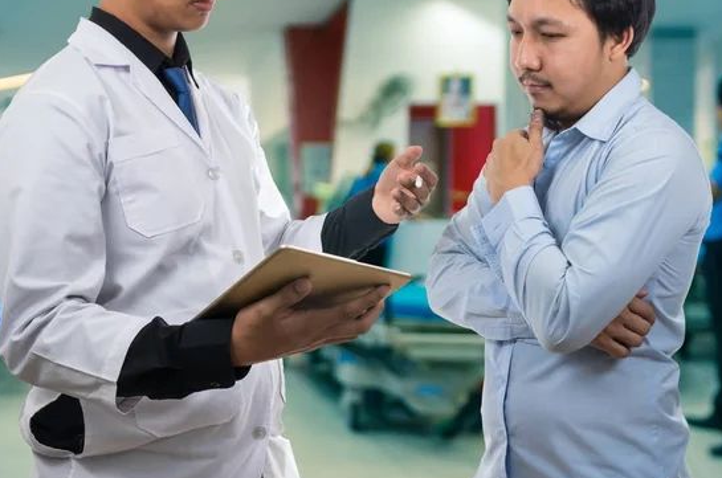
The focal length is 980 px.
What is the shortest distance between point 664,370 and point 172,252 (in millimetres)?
675

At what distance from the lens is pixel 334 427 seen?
15.3 ft

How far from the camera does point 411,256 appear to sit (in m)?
4.82

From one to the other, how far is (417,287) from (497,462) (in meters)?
3.50

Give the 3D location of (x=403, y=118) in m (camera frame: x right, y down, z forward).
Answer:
(0.31, -0.88, 7.17)

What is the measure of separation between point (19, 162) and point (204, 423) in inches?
16.1

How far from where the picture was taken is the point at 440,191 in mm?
7089

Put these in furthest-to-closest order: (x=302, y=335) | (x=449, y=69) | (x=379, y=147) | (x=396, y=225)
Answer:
1. (x=449, y=69)
2. (x=379, y=147)
3. (x=396, y=225)
4. (x=302, y=335)

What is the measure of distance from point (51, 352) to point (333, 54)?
5.73 m

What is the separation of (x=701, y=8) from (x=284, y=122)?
2.37 metres

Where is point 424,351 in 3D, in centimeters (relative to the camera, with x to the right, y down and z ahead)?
(28, 50, 434)

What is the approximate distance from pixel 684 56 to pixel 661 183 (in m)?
4.51

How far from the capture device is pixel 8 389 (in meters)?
5.17

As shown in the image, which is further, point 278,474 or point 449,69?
point 449,69

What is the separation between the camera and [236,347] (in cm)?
113

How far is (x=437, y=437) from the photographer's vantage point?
448 cm

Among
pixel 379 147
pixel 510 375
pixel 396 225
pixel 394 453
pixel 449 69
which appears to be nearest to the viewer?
pixel 510 375

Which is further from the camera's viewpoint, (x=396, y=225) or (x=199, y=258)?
(x=396, y=225)

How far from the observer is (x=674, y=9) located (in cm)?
510

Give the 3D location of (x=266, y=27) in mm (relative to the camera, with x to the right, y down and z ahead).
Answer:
(-491, -1106, 5117)

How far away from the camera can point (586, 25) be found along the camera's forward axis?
1318 millimetres

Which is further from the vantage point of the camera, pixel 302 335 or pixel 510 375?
pixel 510 375

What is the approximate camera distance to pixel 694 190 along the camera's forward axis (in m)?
1.26
